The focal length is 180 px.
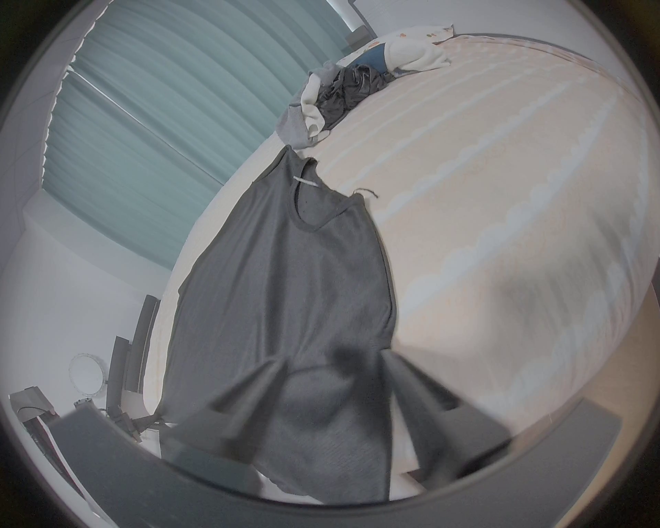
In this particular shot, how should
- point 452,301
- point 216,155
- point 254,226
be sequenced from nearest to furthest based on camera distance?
1. point 452,301
2. point 254,226
3. point 216,155

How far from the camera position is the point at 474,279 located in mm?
87

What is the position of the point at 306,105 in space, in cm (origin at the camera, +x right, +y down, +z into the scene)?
(-4.9, -33.4, 29.8)

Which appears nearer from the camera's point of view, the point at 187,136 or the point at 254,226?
the point at 254,226

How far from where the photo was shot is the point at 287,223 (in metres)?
0.239

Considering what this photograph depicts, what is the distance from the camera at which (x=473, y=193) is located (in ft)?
0.352

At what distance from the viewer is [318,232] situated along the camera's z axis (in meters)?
0.191

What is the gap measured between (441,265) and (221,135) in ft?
5.876

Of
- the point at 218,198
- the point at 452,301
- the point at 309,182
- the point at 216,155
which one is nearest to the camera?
the point at 452,301

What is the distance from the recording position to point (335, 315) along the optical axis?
0.132m

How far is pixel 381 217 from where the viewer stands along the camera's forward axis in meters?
0.152

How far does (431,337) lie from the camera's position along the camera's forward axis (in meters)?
0.089

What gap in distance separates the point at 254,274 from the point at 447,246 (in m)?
0.225

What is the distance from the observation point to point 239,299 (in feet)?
0.780

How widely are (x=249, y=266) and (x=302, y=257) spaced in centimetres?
11.9

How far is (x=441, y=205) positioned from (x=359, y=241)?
0.238 ft

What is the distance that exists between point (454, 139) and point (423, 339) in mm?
194

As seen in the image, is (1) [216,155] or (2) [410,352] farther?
(1) [216,155]

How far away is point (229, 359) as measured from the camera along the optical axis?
0.195 meters

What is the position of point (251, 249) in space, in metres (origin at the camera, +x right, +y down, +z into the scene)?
(-0.130, -0.024, 0.282)

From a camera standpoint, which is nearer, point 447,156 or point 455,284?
point 455,284

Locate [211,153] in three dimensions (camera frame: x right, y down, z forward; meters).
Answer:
(-1.037, -0.963, 1.237)

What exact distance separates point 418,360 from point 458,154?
17.8 cm
